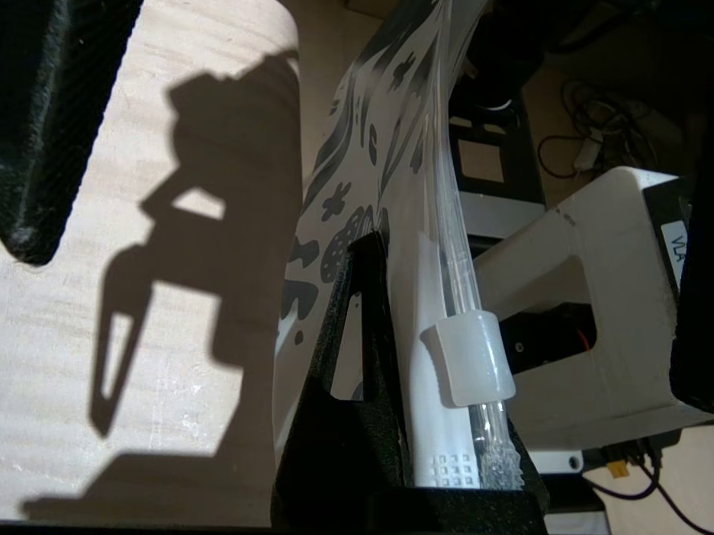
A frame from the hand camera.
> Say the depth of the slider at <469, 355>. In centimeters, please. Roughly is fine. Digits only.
7
